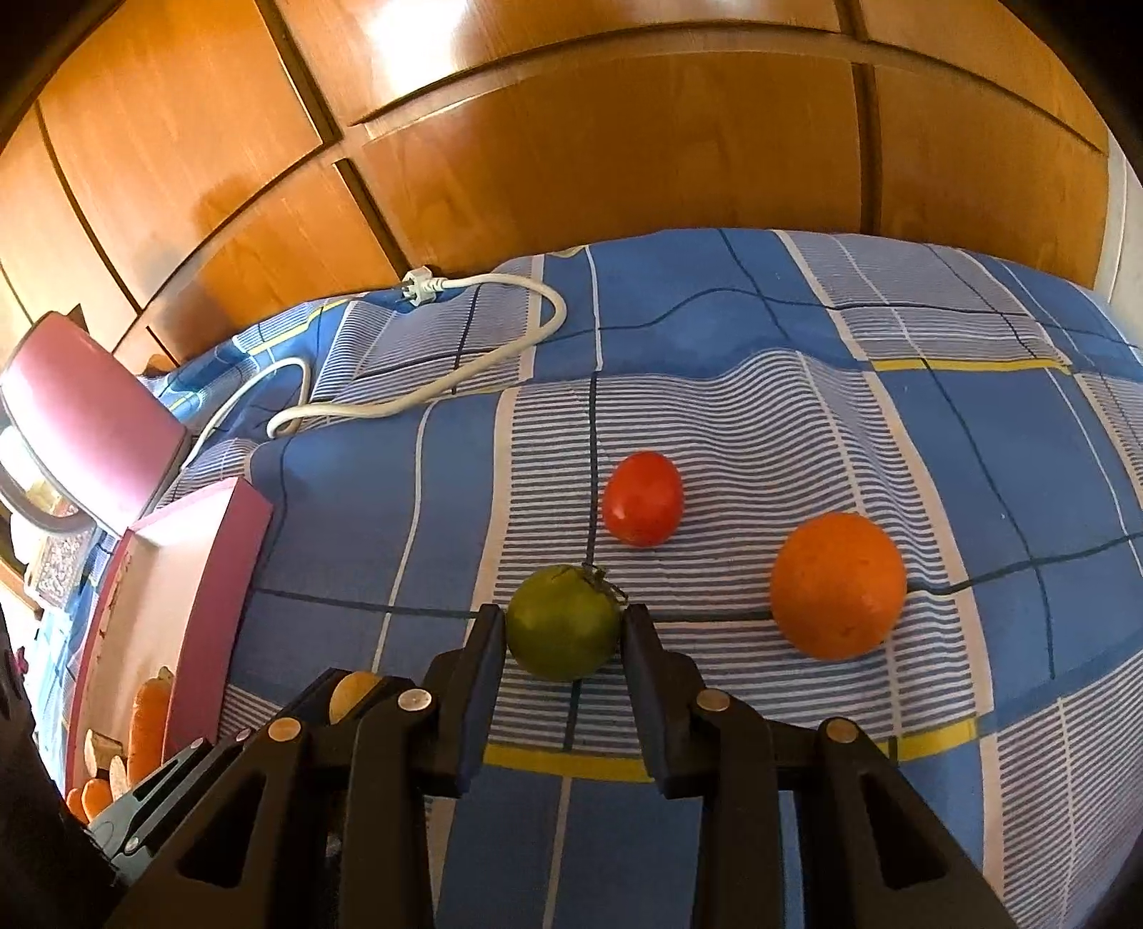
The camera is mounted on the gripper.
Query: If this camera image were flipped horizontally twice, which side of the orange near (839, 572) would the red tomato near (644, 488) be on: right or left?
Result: left
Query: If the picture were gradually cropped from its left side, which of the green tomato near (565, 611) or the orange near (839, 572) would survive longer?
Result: the orange
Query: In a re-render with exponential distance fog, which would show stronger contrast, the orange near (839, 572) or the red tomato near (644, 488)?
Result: the orange
